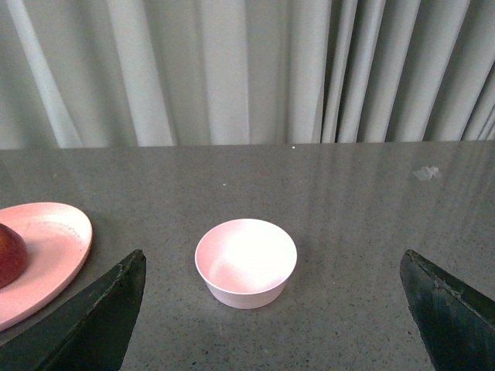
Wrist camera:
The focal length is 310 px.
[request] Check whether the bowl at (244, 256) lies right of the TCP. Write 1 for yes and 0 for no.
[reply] 0
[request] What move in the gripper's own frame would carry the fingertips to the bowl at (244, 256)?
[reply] 0.013 m left, 0.218 m down, 0.239 m forward
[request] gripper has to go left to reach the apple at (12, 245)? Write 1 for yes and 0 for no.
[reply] 1
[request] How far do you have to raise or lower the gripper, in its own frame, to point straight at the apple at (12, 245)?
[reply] 0.178 m down
